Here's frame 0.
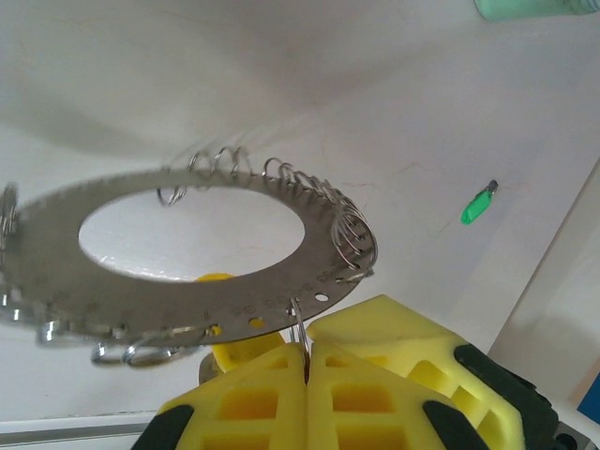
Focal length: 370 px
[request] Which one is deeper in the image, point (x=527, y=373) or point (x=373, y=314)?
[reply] point (x=527, y=373)
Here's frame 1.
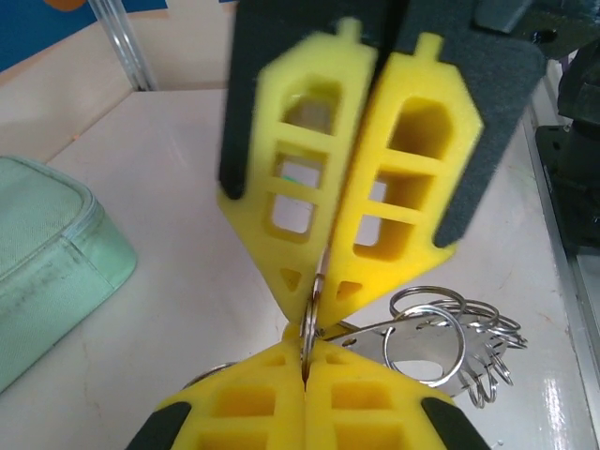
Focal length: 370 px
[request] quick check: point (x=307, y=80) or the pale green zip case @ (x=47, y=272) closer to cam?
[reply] point (x=307, y=80)
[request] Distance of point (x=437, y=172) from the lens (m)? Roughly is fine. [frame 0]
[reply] 0.36
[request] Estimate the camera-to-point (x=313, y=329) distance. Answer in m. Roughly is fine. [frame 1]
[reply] 0.08
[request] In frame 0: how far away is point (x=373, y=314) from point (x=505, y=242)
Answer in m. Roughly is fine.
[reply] 0.47
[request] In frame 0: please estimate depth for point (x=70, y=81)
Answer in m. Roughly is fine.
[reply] 0.17
